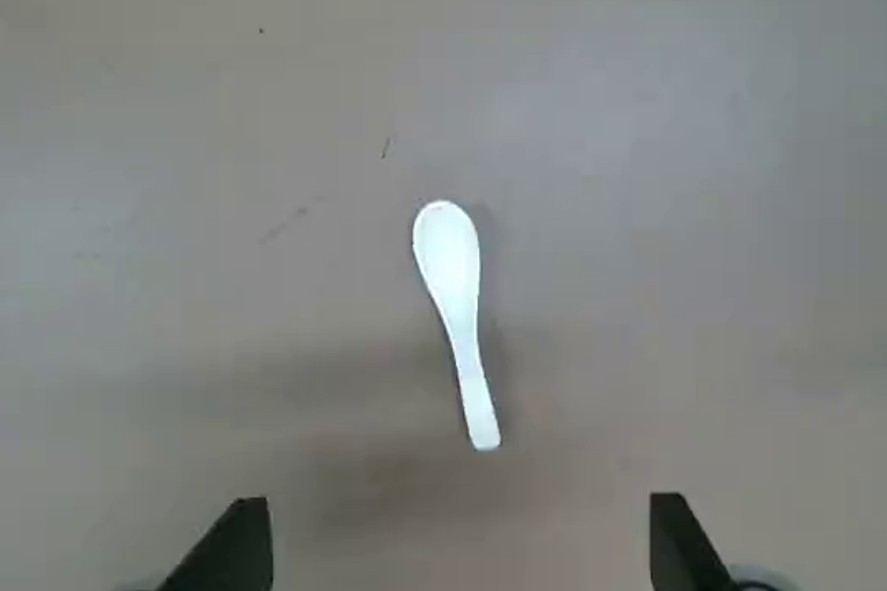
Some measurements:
**Give me the fingertip distance to the white spoon at <445, 237>.**
21.5 centimeters

